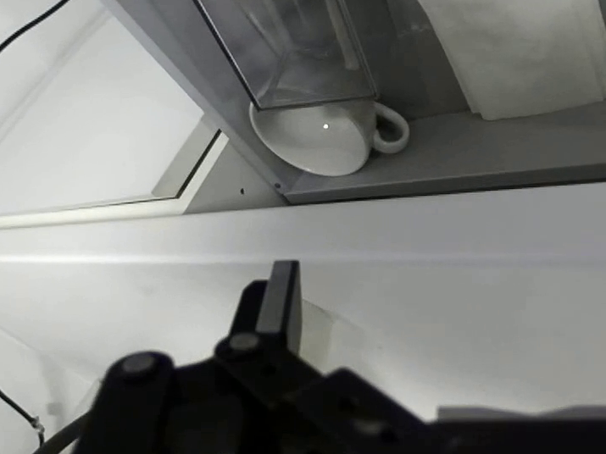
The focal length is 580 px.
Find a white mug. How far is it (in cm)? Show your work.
Pixel: (321, 137)
Opposite edges: (265, 142), (409, 135)
Size in the image = sqrt((409 - 265)^2 + (142 - 135)^2) = 144 px
Real size: about 11.8 cm
Distance from the camera = focal length * real size / size in the image = 580 * 11.8 / 144 = 47.5 cm
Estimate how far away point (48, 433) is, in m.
0.943
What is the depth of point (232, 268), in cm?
32.8
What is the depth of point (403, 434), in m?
0.084
